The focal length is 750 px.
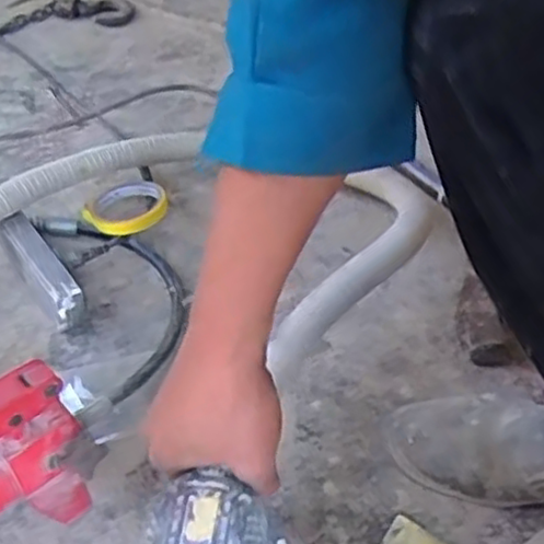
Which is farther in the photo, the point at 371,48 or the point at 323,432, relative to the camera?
the point at 323,432

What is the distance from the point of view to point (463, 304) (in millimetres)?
789

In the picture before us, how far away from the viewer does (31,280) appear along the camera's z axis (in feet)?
2.641

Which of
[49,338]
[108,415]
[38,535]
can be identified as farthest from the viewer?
[49,338]

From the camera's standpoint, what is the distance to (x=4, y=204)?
819mm

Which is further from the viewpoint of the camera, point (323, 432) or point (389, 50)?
point (323, 432)

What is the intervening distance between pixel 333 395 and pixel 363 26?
0.415 metres

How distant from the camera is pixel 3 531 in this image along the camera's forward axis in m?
0.620

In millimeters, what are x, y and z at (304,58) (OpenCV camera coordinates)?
(16, -107, 401)

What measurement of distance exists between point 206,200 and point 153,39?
0.387 meters

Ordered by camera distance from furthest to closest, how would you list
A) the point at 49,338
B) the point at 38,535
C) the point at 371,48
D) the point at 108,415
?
the point at 49,338, the point at 108,415, the point at 38,535, the point at 371,48

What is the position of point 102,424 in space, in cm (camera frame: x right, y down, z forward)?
(-16.0, 14.3, 68.8)

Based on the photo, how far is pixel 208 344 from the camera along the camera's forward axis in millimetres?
461

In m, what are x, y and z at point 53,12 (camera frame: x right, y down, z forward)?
(-0.352, -0.410, 1.237)

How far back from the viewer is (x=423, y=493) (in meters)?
0.661

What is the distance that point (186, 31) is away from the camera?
122.4 centimetres

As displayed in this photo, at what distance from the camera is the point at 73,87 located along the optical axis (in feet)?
3.675

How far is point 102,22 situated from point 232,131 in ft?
2.948

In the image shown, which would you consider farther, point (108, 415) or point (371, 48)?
point (108, 415)

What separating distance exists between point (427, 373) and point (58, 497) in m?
0.377

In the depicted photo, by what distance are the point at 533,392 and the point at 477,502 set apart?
5.83 inches

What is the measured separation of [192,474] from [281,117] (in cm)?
22.3

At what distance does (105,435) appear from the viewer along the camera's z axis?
69.0 centimetres
